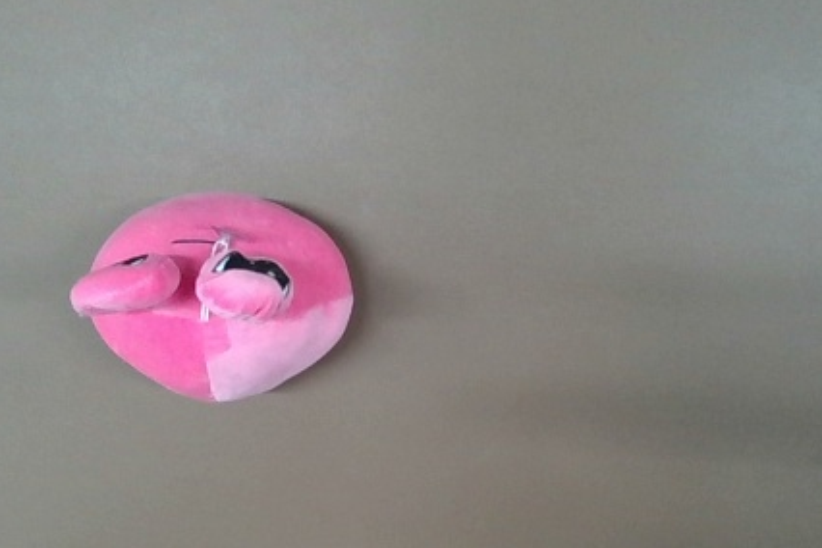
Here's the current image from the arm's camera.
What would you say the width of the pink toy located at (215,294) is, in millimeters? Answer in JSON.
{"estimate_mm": 150}
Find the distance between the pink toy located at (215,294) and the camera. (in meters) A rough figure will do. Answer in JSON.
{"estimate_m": 0.43}
